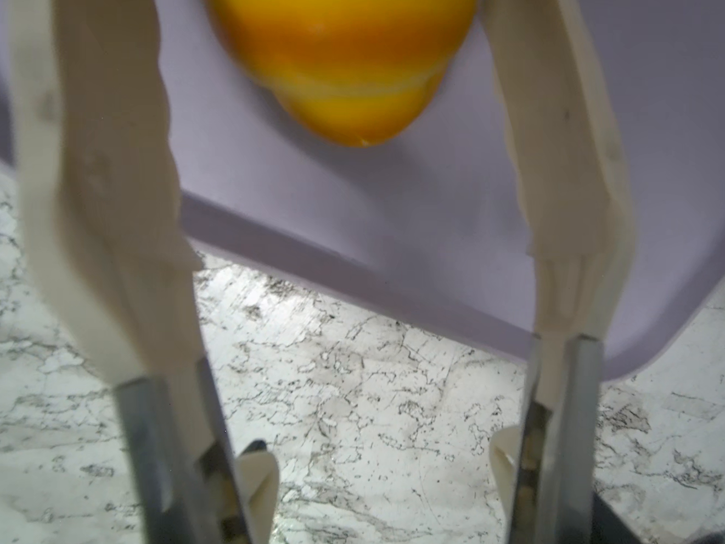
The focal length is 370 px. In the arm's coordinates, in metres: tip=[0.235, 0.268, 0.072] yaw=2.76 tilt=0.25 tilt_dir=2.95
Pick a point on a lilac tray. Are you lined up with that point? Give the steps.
Lilac tray: at (691, 107)
Where the gripper would land: (364, 324)
Gap right in the picture ≈ 0.125 m
Gap up in the picture ≈ 0.074 m
Picture right, in the arm's axes = (cos(yaw), sin(yaw)) = (cos(2.76), sin(2.76)) = (-0.928, 0.372)
Picture up, in the arm's axes = (-sin(yaw), cos(yaw)) = (-0.372, -0.928)
Move = gap right * picture right + gap up * picture up = 0.125 * (-0.928, 0.372) + 0.074 * (-0.372, -0.928) = (-0.144, -0.022) m
Target = tip + move = (0.235, 0.268) + (-0.144, -0.022) = (0.091, 0.246) m
Distance to move = sqrt((-0.144)^2 + (-0.022)^2) = 0.146 m
Lined up (within 0.02 m)? 0.146 >= 0.02, so no
